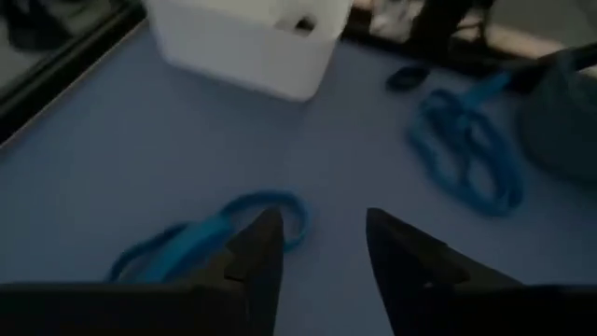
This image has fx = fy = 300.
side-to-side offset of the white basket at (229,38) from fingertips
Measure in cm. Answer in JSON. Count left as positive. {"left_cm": 8}
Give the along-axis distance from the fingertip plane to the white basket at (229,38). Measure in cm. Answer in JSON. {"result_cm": 21}
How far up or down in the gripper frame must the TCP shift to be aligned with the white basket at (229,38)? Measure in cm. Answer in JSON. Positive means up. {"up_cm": 8}
